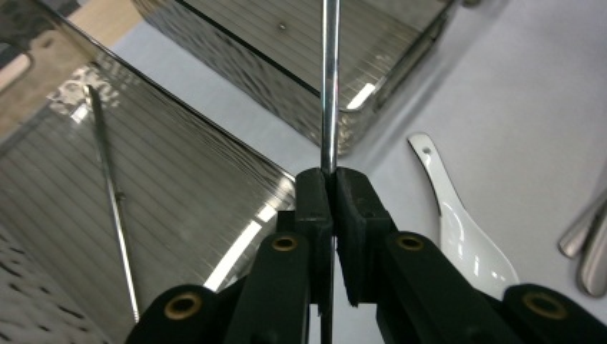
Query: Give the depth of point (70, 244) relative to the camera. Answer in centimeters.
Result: 23.5
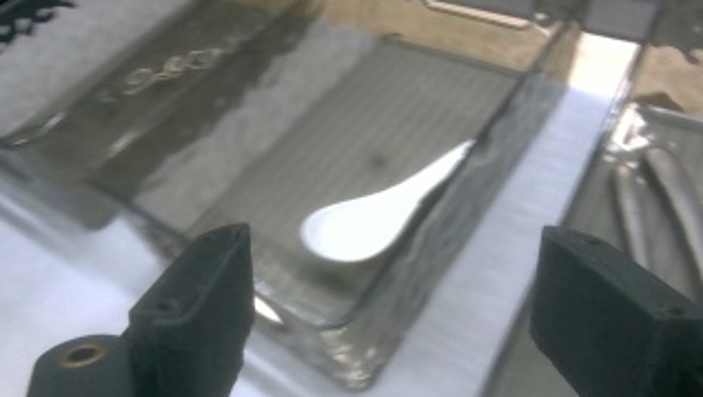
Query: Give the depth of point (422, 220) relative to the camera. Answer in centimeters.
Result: 18.7
